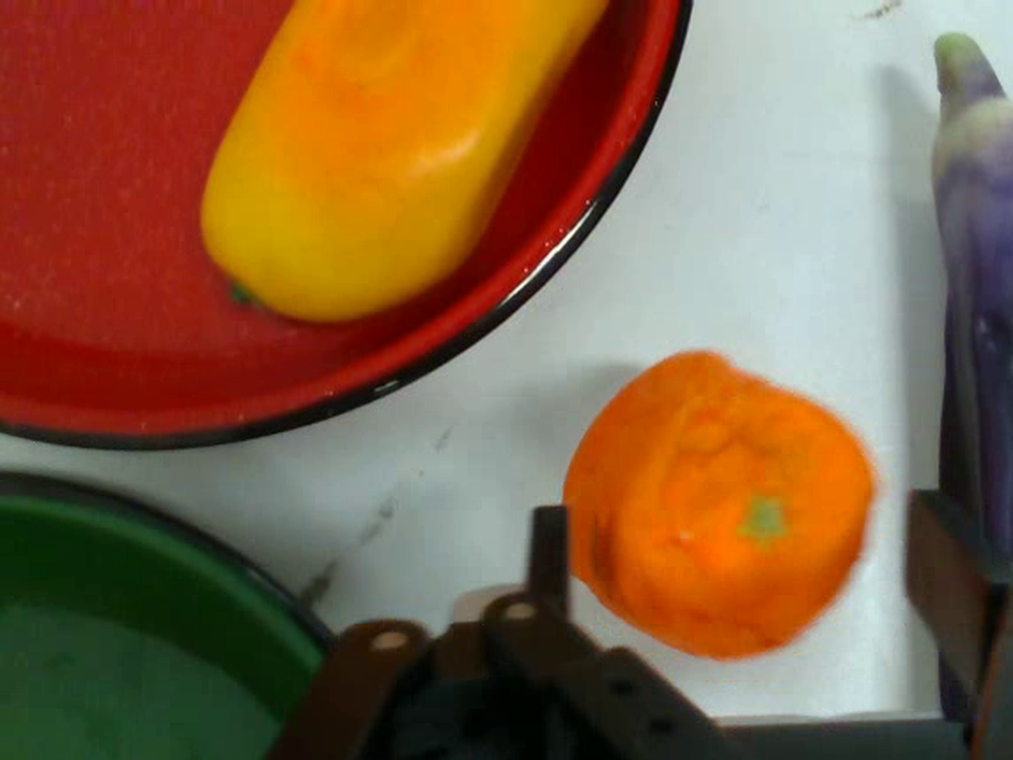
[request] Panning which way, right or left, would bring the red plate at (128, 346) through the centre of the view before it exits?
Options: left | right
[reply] left
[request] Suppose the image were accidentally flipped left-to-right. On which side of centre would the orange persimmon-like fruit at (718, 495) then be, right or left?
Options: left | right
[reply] left
